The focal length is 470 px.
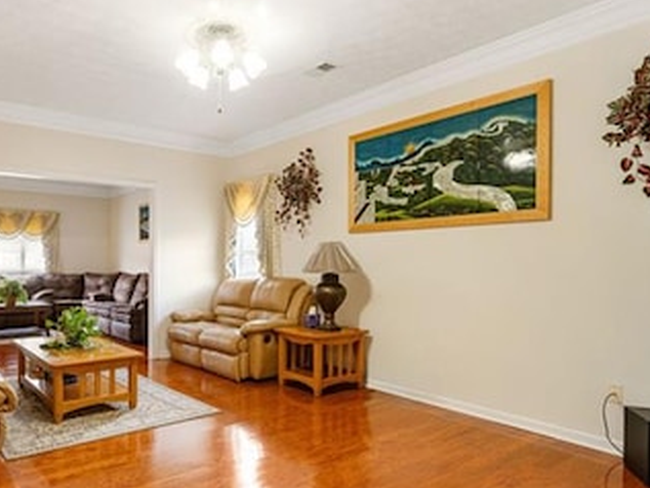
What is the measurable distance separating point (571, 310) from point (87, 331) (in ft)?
11.3

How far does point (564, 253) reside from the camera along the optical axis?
3569 millimetres

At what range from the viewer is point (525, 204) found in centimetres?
373

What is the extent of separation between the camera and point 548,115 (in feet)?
12.1

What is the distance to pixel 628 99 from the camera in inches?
130

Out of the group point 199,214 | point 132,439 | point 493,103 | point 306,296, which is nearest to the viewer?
point 132,439

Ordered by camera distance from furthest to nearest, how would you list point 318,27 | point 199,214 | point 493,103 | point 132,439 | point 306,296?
point 199,214, point 306,296, point 493,103, point 318,27, point 132,439

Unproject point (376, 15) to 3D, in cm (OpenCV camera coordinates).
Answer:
(25, -144, 325)

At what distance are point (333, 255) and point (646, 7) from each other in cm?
260

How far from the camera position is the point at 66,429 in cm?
283

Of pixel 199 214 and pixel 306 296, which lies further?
pixel 199 214

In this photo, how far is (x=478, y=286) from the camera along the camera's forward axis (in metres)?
3.93

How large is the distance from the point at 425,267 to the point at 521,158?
1.07 meters

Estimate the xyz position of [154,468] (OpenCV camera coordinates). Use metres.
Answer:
(-0.97, 1.27, 2.43)

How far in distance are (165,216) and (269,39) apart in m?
2.79

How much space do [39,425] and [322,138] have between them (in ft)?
12.4

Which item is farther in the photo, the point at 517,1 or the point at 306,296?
the point at 306,296

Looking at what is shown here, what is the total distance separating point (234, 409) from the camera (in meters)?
3.64

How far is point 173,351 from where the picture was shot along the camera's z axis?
17.1 feet

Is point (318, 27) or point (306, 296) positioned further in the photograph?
point (306, 296)

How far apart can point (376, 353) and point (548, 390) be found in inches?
56.4

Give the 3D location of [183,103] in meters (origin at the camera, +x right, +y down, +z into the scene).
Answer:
(-1.45, -1.38, 4.55)

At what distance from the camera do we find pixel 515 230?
3.79 m
